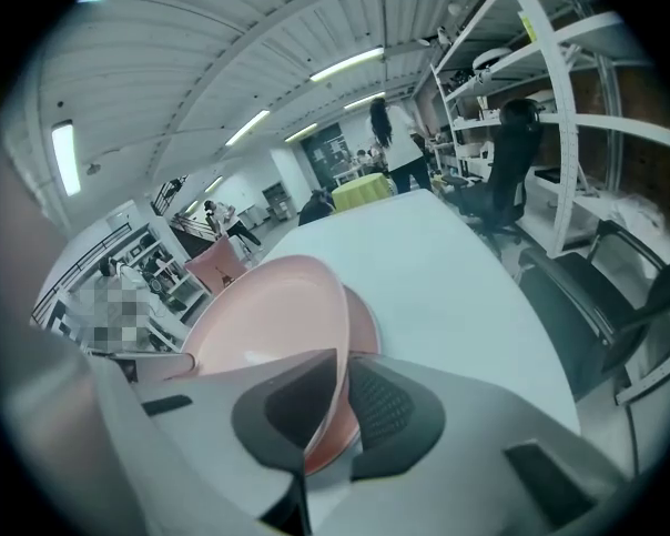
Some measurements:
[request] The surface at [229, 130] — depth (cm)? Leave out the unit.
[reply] 277.8
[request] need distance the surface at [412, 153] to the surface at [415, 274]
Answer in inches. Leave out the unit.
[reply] 65.0
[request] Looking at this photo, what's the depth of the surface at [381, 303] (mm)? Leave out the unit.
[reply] 225
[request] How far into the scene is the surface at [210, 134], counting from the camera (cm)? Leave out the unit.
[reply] 248.0
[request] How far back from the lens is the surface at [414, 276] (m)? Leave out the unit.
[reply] 0.237
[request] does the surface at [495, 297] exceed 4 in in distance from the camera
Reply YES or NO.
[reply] YES
